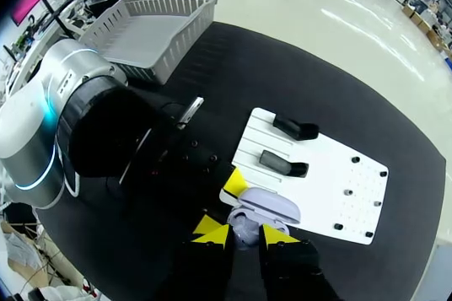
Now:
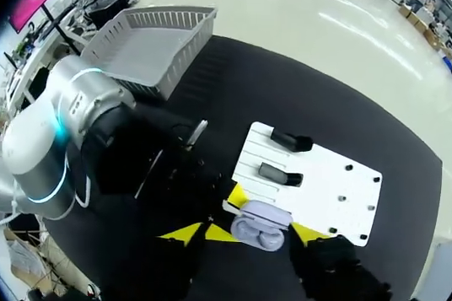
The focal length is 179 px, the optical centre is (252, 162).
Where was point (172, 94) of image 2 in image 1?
[169, 78]
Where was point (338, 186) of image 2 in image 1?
[344, 179]
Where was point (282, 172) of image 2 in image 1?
[285, 161]
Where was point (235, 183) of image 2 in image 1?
[233, 167]
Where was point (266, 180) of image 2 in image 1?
[268, 170]
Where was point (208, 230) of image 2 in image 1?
[201, 222]
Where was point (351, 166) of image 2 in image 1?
[357, 158]
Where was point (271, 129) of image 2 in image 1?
[273, 115]
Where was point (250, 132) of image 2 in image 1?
[250, 118]
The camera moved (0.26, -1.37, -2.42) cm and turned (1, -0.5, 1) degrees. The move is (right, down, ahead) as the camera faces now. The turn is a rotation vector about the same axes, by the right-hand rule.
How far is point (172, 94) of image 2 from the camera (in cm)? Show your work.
In image 1: (169, 78)
Lens distortion: too large to triangulate
Depth by eye ~ 30.7 cm
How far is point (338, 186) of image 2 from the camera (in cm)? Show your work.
In image 1: (344, 179)
Lens distortion: too large to triangulate
Depth by eye ~ 29.6 cm
